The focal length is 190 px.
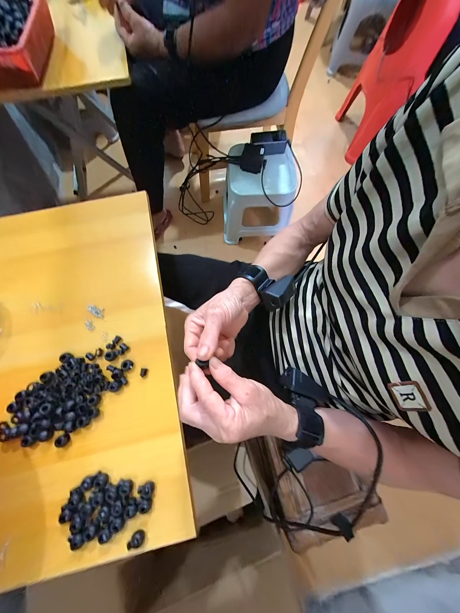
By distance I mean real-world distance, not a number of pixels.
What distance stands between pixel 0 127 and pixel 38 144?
6.26 inches

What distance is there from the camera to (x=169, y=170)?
41.22 inches

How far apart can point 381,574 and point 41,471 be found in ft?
3.51

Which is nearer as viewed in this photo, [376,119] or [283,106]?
[283,106]

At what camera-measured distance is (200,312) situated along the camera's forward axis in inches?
10.60

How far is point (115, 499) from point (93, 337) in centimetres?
23.5

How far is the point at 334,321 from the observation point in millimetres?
279

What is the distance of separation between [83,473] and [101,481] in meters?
0.03

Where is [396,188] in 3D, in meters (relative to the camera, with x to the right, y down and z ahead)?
(0.157, -0.111, 0.182)

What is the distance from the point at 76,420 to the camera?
289 millimetres

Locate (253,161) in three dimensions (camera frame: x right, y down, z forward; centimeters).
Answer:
(8.4, -52.4, 69.9)

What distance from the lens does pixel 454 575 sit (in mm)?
609

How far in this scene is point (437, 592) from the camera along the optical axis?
58.5 cm

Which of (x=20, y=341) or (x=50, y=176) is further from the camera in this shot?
(x=50, y=176)

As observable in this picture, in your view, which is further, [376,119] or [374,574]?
[376,119]

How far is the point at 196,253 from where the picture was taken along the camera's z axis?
96.0 centimetres

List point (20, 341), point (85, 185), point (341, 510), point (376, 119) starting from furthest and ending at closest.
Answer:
point (85, 185)
point (376, 119)
point (341, 510)
point (20, 341)

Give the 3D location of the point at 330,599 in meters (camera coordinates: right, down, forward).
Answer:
(0.318, 0.932, 0.615)

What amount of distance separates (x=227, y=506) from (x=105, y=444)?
371mm

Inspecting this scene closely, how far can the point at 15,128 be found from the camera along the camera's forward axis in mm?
844

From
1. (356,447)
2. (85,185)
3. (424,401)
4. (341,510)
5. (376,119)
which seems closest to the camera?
(424,401)

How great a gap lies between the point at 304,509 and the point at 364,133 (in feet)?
5.05

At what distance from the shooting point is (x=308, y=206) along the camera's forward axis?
1.31 meters
